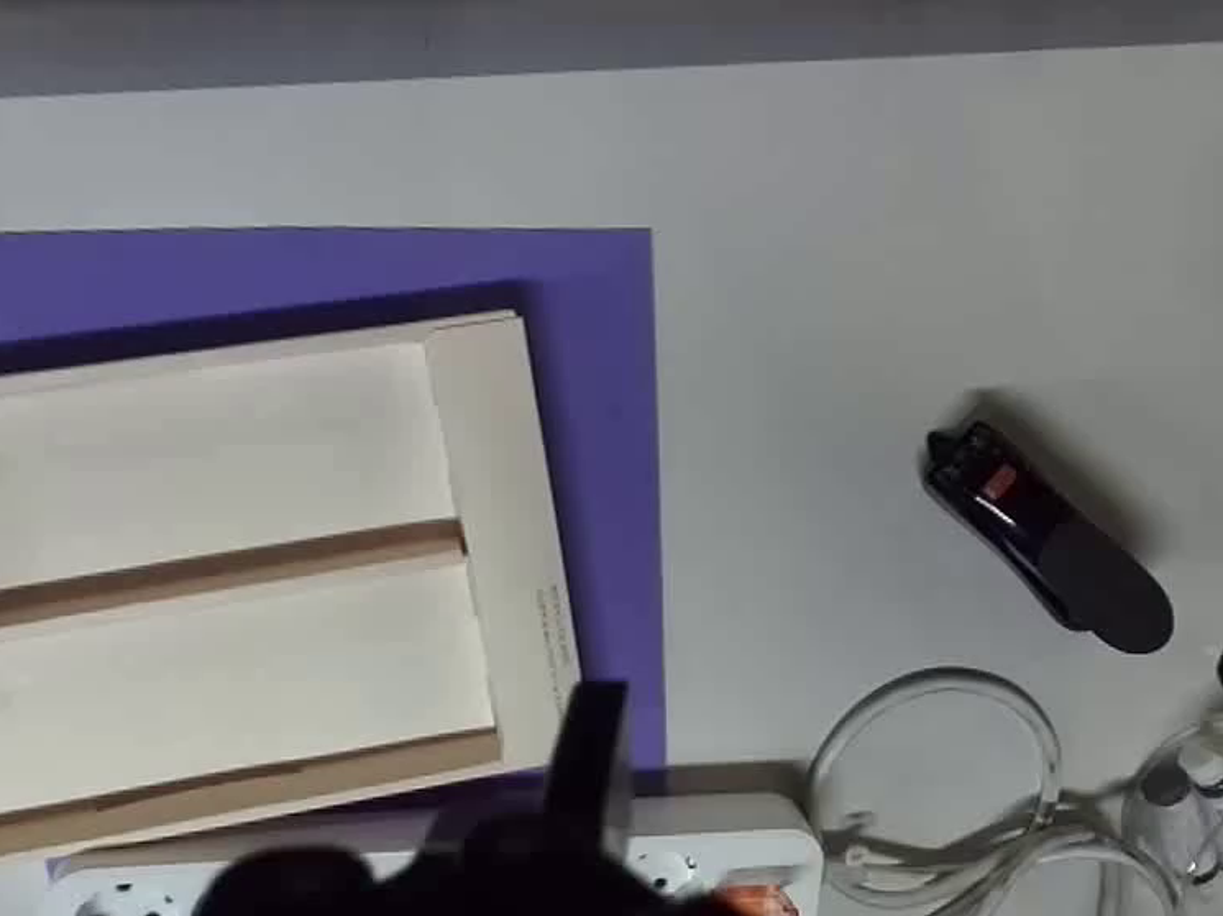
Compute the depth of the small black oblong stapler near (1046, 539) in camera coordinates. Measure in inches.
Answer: ~19.9 in
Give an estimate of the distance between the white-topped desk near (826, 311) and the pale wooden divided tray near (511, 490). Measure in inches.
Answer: ~5.8 in
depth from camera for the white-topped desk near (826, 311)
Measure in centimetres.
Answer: ~49.0 cm
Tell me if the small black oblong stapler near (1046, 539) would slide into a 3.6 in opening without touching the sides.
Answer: Yes
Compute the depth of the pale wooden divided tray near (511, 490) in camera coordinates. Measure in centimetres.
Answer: ~47.1 cm
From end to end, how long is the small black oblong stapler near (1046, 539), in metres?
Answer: ~0.135 m
